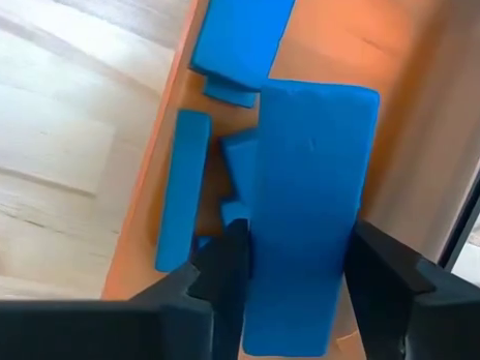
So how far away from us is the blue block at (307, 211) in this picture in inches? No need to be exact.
roughly 3 in
